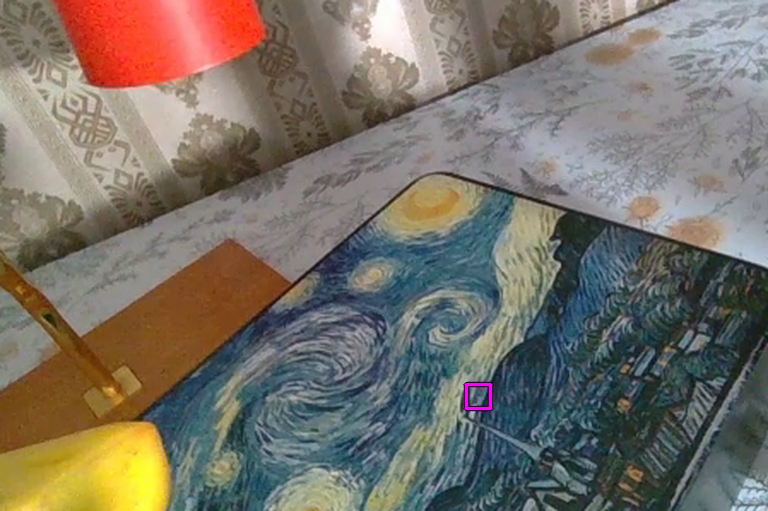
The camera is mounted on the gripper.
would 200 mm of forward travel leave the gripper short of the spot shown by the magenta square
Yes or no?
No.
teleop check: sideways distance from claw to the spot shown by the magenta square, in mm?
Left by 4 mm.
